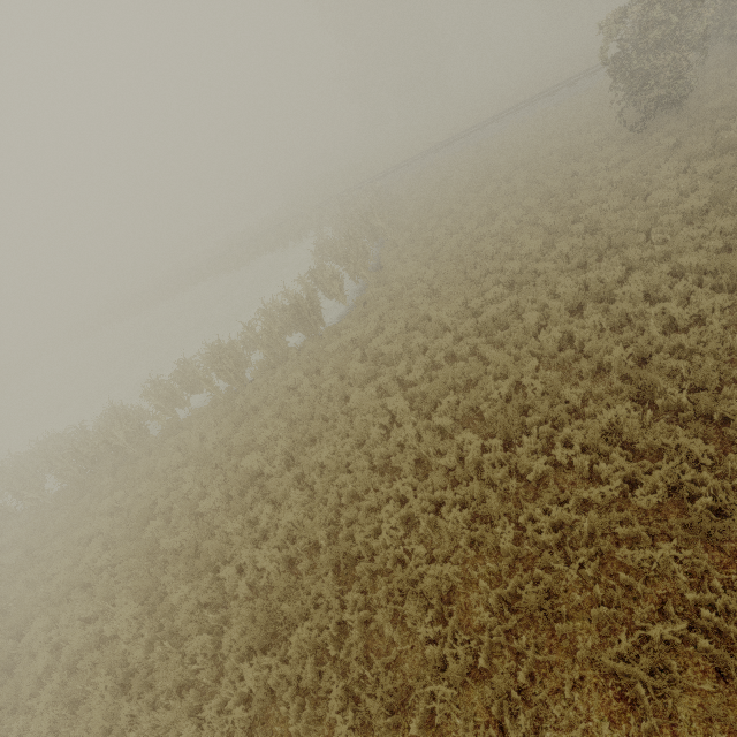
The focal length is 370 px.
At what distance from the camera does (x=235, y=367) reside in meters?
16.0

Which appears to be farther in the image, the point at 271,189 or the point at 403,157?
the point at 271,189

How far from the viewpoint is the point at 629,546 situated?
5836mm

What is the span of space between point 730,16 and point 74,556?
3360cm

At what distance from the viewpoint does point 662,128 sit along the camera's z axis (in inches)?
618

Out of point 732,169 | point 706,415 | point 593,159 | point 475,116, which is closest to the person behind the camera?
point 706,415

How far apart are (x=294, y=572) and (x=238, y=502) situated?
2843 mm

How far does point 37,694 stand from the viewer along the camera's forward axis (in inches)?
346

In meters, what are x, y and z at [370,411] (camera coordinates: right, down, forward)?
(0.05, 1.23, 10.53)

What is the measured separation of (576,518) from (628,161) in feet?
51.4

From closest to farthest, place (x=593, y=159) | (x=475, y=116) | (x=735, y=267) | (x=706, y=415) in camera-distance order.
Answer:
1. (x=706, y=415)
2. (x=735, y=267)
3. (x=593, y=159)
4. (x=475, y=116)

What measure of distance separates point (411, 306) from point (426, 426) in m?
6.53

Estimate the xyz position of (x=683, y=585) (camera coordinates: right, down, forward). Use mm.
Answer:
(4357, 3003, 5098)

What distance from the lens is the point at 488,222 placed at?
15977mm

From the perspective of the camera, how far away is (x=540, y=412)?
827cm

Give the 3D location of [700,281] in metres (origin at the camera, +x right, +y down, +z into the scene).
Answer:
(8.07, -2.11, 8.95)

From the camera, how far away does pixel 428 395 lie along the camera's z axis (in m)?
9.77

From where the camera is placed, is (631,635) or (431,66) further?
(431,66)

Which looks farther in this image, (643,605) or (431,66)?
(431,66)

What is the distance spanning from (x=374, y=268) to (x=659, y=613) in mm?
17146

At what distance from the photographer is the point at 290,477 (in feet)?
32.8
